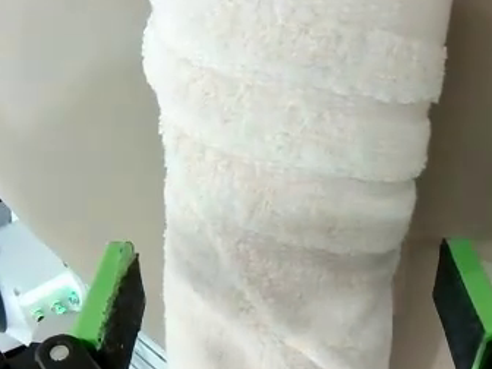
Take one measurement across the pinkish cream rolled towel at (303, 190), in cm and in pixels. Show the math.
Real size ≈ 6.4 cm
Edge pixels: (166, 175), (414, 203)
Apparent size = sqrt((414 - 166)^2 + (203 - 175)^2) = 250 px
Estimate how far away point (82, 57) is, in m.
0.272
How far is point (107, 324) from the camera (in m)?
0.102
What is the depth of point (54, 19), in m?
0.285
